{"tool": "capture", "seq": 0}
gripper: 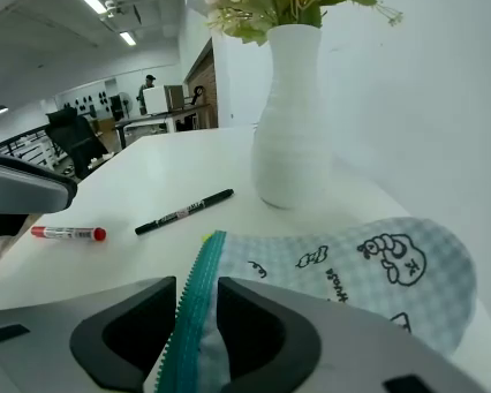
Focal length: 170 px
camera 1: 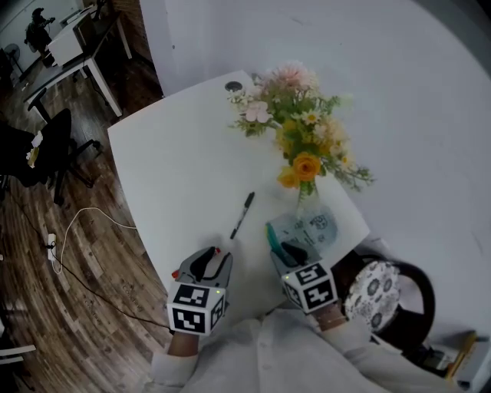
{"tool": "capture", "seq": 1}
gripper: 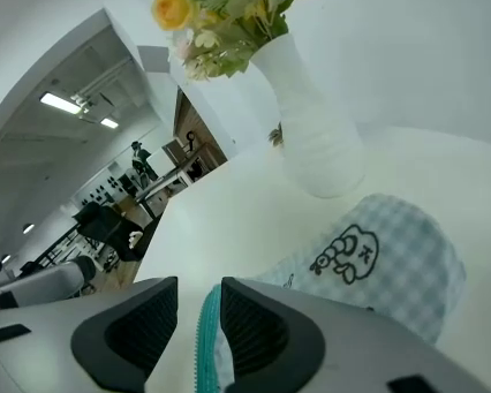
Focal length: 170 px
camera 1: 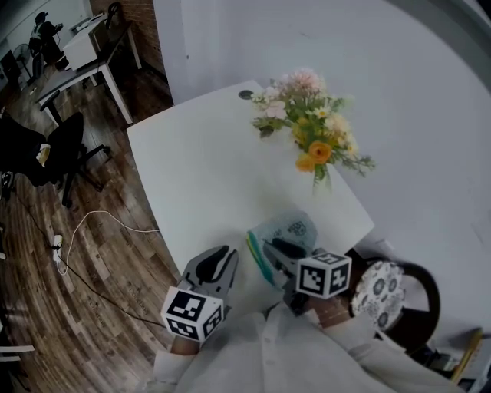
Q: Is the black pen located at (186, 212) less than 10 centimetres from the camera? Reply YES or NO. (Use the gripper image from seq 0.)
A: NO
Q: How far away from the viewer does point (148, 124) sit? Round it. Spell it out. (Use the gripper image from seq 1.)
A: Three hundred sixty-eight centimetres
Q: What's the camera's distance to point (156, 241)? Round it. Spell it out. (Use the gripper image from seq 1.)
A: Forty-one centimetres
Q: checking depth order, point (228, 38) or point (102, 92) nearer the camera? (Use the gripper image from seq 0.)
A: Point (228, 38)
